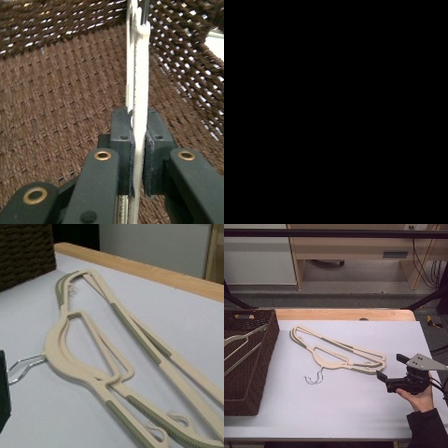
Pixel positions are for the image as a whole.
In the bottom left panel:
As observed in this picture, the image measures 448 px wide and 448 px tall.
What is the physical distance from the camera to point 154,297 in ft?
1.486

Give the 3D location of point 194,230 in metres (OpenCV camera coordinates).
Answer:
(0.426, -0.538, 1.449)

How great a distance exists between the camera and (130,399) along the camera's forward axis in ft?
0.935

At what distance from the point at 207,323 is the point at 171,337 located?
2.45 inches

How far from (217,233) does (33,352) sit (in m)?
1.349

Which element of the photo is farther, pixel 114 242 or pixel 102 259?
pixel 114 242

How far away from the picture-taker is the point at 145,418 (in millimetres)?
267

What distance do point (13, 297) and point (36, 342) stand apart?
0.143 metres

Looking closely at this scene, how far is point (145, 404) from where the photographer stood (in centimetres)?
27.6

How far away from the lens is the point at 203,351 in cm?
34.1

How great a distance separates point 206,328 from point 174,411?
0.150m

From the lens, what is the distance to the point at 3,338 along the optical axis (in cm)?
38.5

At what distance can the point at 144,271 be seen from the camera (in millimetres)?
579

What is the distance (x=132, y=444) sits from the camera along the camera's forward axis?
0.806ft

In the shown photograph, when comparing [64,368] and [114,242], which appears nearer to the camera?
[64,368]

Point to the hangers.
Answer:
(131,356)

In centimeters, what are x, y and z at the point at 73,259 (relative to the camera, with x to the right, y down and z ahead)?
(-8.1, -16.1, 59.7)

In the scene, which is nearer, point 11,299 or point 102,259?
point 11,299
